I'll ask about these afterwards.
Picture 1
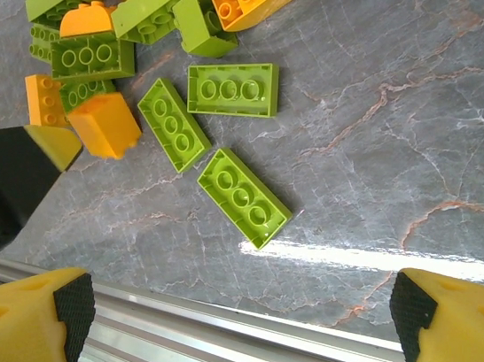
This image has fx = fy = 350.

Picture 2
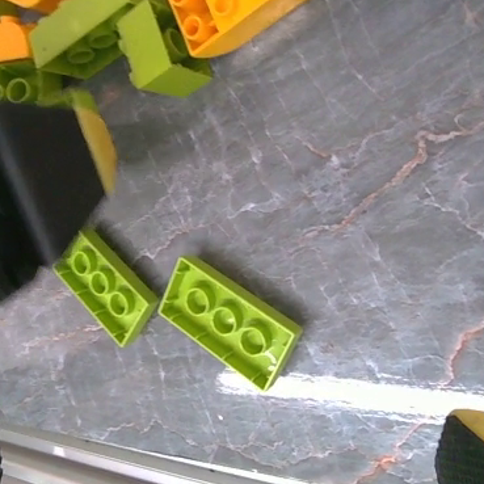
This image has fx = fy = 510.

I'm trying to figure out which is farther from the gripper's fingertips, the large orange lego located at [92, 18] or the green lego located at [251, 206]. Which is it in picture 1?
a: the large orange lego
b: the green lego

a: the large orange lego

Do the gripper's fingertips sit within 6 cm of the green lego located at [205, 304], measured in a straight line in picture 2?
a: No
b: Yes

a: No

